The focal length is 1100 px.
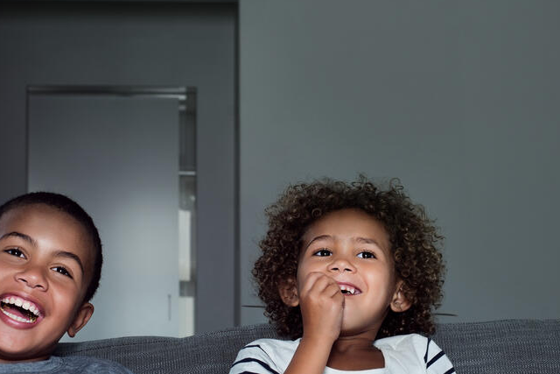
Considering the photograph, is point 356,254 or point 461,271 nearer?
point 356,254

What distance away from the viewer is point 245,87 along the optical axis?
4.06 m

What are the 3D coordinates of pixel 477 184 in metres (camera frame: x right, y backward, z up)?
(0.73, -4.07, 0.01)

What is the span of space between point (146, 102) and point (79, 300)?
2.78 metres

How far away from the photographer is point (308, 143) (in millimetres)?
4044

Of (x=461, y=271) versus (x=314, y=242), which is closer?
(x=314, y=242)

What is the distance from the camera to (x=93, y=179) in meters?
4.15

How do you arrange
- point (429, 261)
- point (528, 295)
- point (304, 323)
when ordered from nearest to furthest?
point (304, 323) → point (429, 261) → point (528, 295)

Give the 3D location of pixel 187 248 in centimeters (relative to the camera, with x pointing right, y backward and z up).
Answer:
(-35, -417, -23)

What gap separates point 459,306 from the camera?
4.00 metres

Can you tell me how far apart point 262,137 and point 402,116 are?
531mm

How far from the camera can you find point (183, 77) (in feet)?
14.0

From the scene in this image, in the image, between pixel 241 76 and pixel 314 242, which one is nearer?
pixel 314 242

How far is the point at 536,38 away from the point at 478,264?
2.91 ft

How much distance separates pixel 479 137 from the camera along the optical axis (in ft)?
13.4

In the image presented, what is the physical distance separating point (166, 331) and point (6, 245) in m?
2.67

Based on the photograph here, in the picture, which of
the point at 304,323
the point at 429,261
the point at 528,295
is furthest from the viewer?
the point at 528,295

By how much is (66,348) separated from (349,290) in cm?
42

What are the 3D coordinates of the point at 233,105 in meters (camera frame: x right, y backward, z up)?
(-0.18, -4.26, 0.31)

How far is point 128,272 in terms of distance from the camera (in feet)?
13.5

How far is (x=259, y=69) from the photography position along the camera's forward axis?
4076 millimetres

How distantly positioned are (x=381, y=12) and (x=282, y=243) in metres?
2.51

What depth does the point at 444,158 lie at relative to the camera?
4.07 metres
